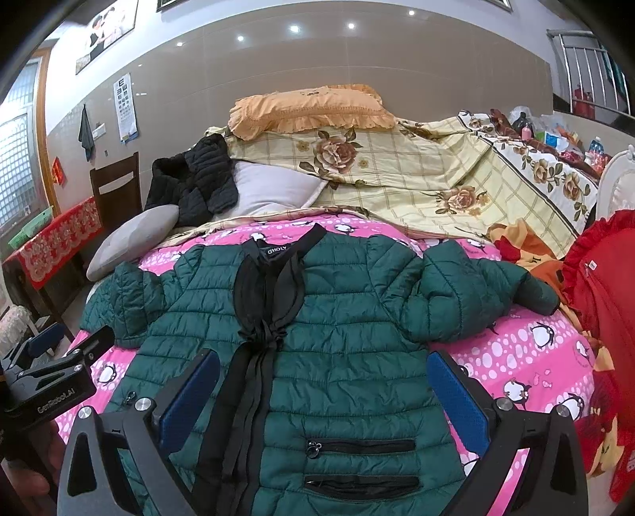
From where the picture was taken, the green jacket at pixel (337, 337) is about 34.4 cm away.
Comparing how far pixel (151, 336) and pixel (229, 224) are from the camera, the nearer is pixel (151, 336).
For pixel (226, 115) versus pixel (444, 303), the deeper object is pixel (226, 115).
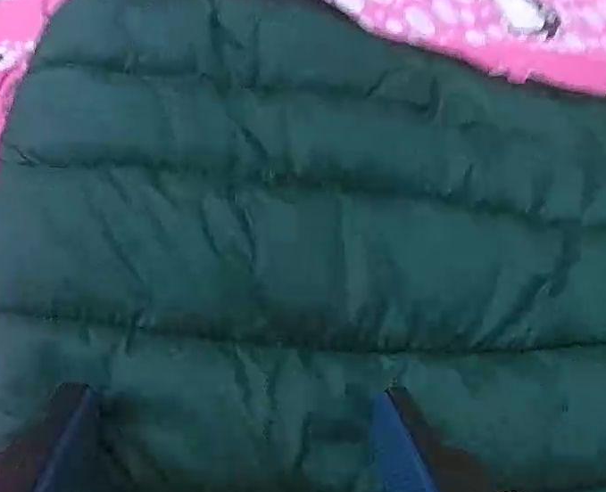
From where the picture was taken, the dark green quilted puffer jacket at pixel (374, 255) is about 14.3 cm away.
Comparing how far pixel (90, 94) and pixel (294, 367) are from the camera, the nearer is pixel (294, 367).
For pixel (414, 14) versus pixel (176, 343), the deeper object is pixel (414, 14).
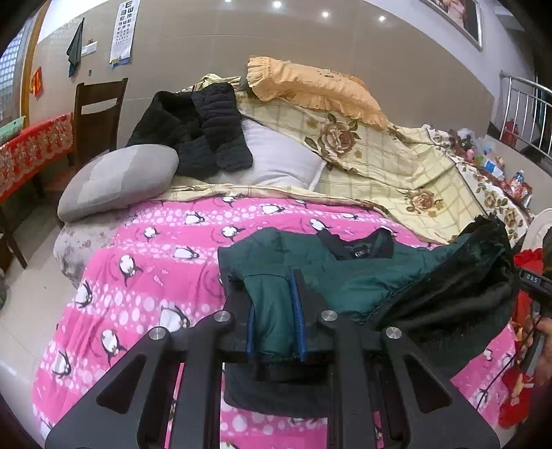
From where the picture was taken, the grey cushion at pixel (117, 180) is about 46.1 cm away.
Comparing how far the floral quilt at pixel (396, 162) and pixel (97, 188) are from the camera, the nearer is pixel (97, 188).
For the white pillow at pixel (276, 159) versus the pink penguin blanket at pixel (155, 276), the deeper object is the white pillow.
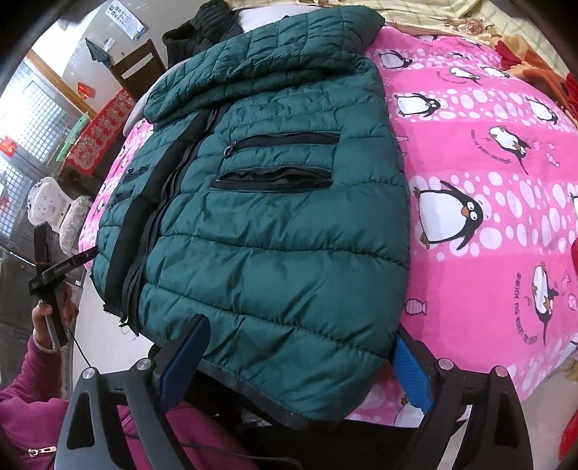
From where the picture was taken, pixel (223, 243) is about 14.8 cm away.
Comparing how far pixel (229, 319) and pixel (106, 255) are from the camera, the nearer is pixel (229, 319).
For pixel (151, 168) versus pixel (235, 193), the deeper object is pixel (151, 168).
